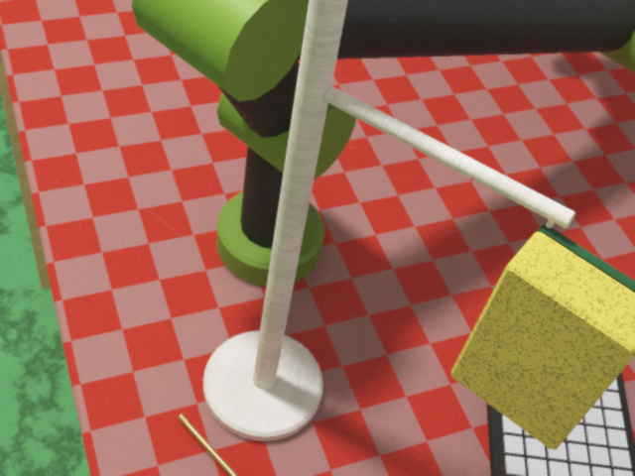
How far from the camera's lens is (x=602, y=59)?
1120mm

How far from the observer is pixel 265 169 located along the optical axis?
0.73m

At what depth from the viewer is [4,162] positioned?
6.327 feet

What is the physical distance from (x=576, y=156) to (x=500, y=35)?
339mm

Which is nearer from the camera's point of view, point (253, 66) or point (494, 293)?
point (494, 293)

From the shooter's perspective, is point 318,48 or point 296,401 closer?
point 318,48

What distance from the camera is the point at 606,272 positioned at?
16.51 inches

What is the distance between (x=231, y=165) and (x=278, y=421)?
0.31 m

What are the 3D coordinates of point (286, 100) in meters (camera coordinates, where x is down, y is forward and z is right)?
(-0.102, 0.632, -0.023)

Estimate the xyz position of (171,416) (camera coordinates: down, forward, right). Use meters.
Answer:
(0.152, 0.723, -0.125)

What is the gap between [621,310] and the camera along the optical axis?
405 millimetres

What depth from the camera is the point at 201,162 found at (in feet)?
2.99

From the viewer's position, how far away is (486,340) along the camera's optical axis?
1.496ft

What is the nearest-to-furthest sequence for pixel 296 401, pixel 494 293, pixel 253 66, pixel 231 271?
1. pixel 494 293
2. pixel 253 66
3. pixel 296 401
4. pixel 231 271

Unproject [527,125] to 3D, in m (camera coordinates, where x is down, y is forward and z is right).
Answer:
(-0.135, 1.018, 0.252)

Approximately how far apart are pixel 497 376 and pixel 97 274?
457 mm

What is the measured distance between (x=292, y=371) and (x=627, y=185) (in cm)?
47.5

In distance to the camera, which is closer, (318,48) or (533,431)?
(318,48)

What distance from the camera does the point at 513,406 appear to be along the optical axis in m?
0.47

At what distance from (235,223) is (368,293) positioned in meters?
0.15

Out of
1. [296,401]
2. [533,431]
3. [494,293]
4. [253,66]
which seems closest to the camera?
[494,293]

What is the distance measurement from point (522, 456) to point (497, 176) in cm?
37.6

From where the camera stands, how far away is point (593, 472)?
72.4cm
